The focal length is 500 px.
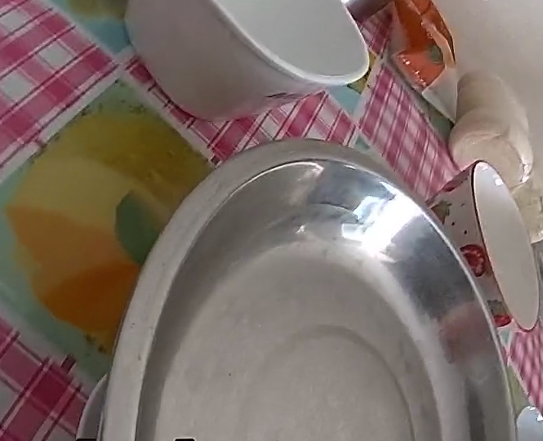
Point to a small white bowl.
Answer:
(241, 11)

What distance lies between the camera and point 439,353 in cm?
23.6

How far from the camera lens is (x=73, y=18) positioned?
208mm

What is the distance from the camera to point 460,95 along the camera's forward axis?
47.3 centimetres

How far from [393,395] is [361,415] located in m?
0.026

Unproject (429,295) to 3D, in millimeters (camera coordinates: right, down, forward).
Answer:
(78, 32, 235)

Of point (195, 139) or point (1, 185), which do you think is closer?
point (1, 185)

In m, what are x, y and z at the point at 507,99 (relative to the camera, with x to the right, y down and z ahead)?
(0.238, -0.127, 0.450)

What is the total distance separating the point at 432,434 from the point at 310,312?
0.100m

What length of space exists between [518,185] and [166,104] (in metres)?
0.357

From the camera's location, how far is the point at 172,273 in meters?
0.115

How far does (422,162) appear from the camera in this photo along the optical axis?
1.295ft

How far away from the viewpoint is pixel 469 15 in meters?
0.520

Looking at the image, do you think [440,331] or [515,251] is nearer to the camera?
[440,331]

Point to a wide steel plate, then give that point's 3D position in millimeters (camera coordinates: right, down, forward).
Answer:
(298,419), at (12, 69, 168)

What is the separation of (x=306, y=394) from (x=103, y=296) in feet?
0.267

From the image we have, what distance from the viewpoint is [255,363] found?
0.162 m

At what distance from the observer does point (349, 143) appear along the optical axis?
32.2 cm

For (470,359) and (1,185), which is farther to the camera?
(470,359)
